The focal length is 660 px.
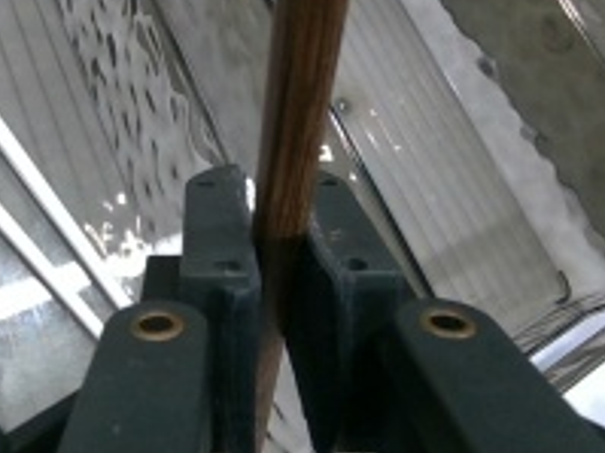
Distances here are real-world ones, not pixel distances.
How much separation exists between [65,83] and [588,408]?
0.274 metres

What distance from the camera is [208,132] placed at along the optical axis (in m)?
0.191

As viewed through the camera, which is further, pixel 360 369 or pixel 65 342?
pixel 65 342

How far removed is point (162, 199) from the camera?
22.6 cm

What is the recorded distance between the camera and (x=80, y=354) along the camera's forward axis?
218mm

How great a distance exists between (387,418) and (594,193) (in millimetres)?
270

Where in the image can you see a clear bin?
(156, 98)

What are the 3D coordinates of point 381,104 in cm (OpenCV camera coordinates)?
(3.8, -6.0, 32.9)

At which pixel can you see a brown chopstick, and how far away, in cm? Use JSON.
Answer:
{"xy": [311, 68], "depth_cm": 7.1}

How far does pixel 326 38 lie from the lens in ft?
0.226

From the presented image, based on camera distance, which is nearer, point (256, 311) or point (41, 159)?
point (256, 311)

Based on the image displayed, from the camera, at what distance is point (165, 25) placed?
192mm

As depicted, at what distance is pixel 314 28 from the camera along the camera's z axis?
6.8cm

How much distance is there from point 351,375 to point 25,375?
6.34 inches

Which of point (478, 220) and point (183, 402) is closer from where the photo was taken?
point (183, 402)

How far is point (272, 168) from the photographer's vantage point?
81mm

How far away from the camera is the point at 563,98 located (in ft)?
1.030

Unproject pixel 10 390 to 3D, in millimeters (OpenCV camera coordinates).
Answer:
(-93, 53, 204)
